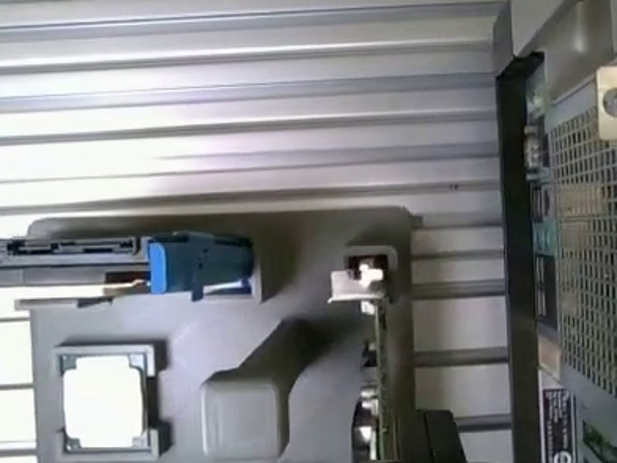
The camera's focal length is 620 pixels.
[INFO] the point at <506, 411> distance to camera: 13.7 inches
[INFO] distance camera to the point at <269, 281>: 13.7 inches
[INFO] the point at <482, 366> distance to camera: 13.8 inches
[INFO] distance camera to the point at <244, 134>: 14.4 inches
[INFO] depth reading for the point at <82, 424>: 13.8 inches
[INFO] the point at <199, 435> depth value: 14.1 inches
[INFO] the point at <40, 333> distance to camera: 14.5 inches
